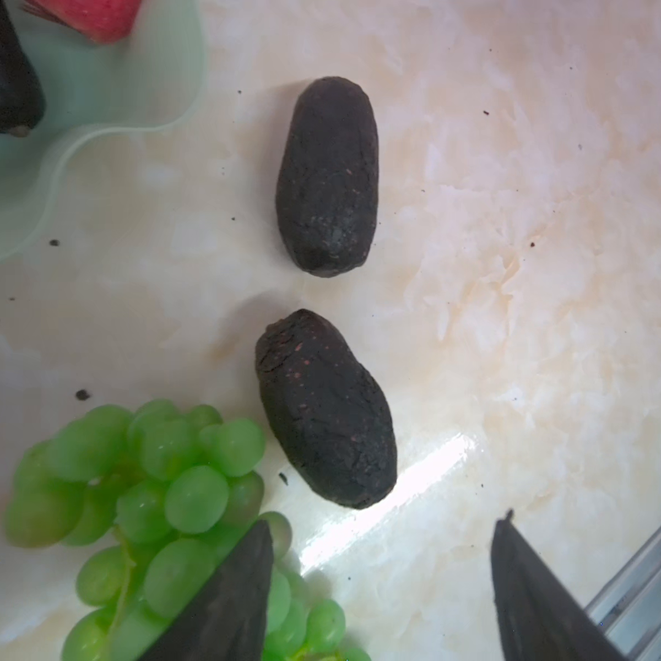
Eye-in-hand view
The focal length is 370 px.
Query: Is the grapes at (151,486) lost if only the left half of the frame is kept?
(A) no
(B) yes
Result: A
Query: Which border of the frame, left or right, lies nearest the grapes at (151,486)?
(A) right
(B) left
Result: B
